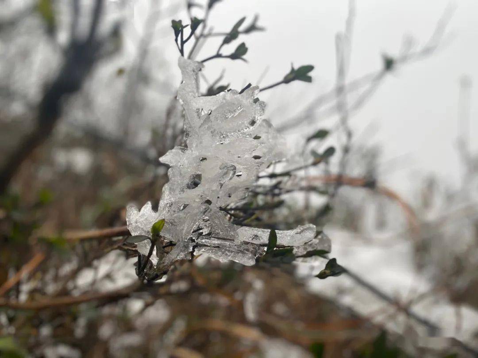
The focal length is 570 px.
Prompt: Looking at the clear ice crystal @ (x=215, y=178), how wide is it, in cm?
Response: 8.3 centimetres wide.

